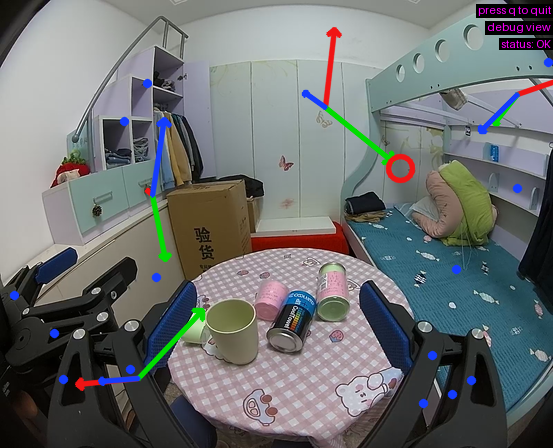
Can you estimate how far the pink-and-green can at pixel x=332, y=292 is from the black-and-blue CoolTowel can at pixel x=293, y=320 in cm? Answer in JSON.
{"result_cm": 10.2}

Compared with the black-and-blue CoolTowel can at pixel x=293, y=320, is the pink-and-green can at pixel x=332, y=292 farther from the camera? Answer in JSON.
{"result": true}

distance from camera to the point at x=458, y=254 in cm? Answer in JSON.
{"result_cm": 100.6}

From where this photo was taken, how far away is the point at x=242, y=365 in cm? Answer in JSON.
{"result_cm": 31.1}

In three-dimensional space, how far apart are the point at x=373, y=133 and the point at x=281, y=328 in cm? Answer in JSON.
{"result_cm": 183.4}

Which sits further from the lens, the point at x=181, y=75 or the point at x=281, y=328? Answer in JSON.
{"result": "point at x=181, y=75"}

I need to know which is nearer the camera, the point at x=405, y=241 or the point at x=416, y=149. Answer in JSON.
{"result": "point at x=405, y=241"}

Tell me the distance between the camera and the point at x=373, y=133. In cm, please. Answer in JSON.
{"result_cm": 162.7}

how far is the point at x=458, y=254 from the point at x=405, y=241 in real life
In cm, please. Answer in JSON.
{"result_cm": 40.7}

